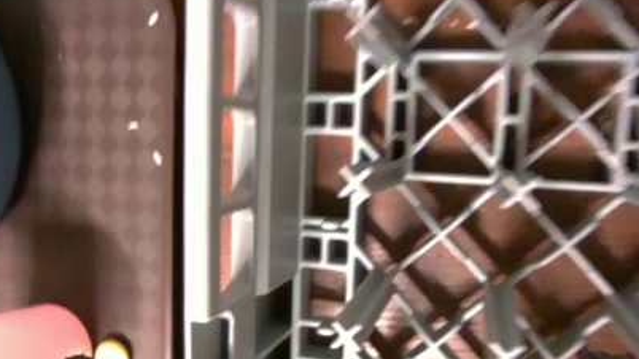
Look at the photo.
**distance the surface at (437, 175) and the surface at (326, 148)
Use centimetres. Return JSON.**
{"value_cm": 6.1}

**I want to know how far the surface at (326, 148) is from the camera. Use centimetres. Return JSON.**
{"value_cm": 26.8}

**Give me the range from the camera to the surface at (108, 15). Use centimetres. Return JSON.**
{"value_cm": 29.9}

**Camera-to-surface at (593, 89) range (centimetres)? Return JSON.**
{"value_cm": 22.3}

